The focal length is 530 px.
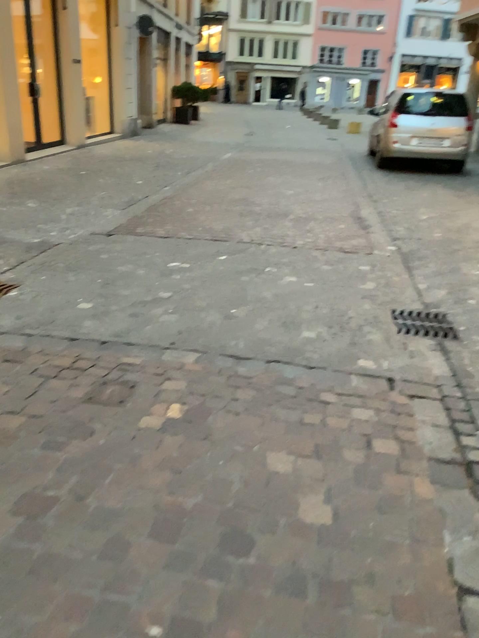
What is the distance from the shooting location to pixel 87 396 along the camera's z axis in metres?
2.38

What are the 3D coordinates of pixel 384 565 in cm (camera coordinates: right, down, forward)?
(44, 77, 160)

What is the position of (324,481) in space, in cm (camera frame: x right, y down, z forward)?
(31, 62, 193)

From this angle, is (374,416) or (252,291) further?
(252,291)

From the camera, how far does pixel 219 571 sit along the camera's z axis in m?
1.54

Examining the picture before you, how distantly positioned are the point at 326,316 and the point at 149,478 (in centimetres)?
185

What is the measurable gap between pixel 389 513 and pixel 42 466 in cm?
124

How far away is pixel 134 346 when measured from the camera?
2865 mm

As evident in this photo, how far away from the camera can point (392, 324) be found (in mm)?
3377

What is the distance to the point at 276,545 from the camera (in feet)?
5.37

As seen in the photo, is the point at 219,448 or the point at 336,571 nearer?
the point at 336,571

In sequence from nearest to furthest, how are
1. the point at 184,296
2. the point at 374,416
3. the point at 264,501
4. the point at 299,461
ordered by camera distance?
the point at 264,501
the point at 299,461
the point at 374,416
the point at 184,296

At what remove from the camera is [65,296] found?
11.7 feet

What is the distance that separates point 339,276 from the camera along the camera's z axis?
4.17 meters

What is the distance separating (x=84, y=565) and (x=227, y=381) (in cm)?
117

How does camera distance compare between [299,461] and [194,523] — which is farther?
[299,461]

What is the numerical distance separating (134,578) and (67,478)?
1.67ft

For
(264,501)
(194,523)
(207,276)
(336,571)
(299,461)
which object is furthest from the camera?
(207,276)

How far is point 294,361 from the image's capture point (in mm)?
2793

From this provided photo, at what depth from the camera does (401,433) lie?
7.37 ft

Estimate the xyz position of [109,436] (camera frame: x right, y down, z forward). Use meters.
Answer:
(-0.51, 0.50, 2.11)

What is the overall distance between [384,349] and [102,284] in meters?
2.04

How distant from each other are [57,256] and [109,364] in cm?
215
